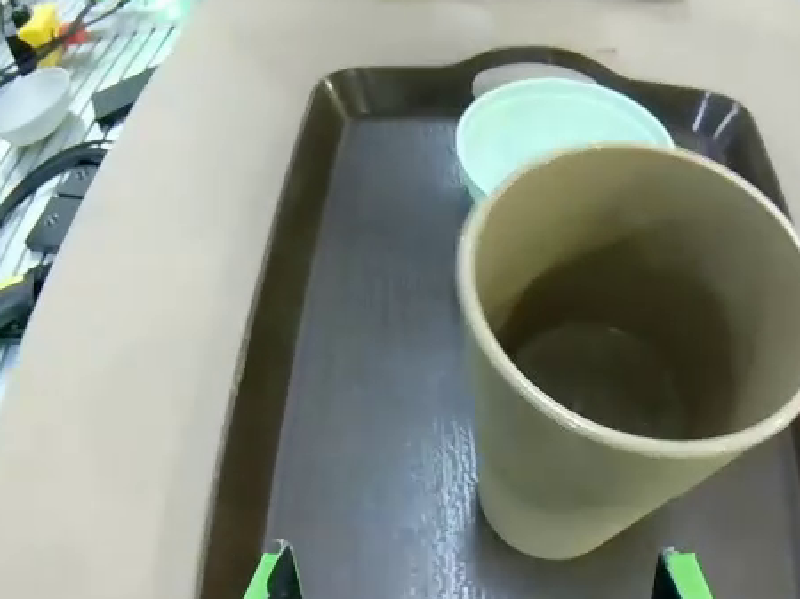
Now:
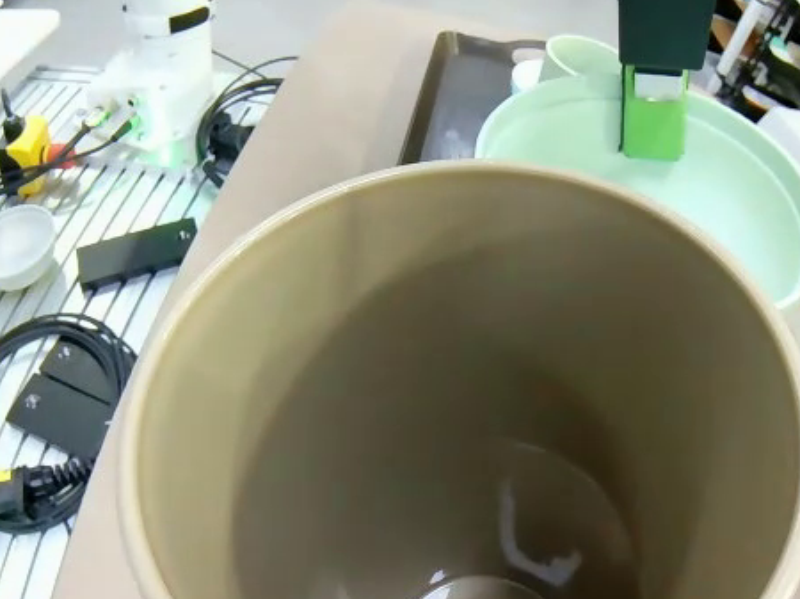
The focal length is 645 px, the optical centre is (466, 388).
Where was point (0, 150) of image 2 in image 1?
[12, 37]
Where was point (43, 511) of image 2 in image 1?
hidden
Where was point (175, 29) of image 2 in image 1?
out of view
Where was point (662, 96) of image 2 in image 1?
out of view
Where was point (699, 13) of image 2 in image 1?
out of view
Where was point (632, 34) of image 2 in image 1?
out of view
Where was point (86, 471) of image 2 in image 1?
hidden
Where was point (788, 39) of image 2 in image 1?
out of view
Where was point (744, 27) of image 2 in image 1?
out of view
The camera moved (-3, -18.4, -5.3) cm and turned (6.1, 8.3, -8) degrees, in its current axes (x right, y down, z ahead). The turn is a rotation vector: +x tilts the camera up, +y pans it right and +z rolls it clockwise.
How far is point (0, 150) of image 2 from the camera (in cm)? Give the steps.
In image 1: (12, 37)
Lens distortion: too large to triangulate
Estimated depth: about 60.7 cm
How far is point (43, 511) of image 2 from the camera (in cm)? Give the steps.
In image 1: hidden, so can't triangulate
Estimated depth: about 48.3 cm
